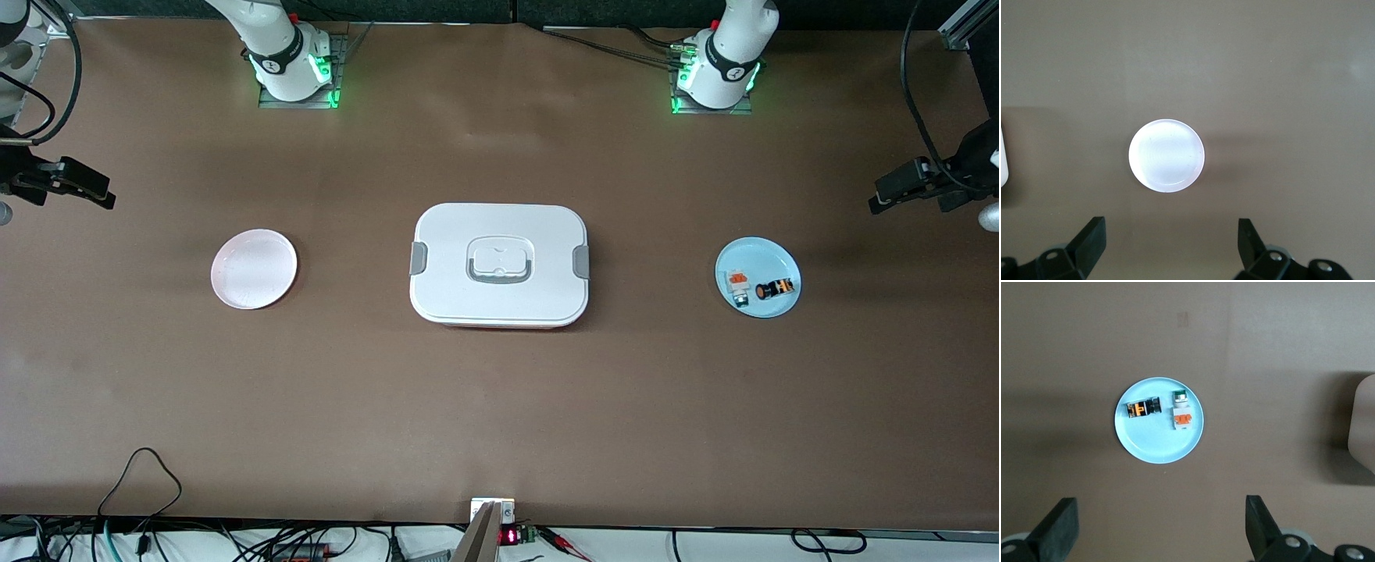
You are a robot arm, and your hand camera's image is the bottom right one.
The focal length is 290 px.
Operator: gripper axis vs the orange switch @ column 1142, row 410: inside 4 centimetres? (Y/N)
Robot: N
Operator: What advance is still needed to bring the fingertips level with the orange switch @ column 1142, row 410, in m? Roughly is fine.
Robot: Approx. 0.42 metres
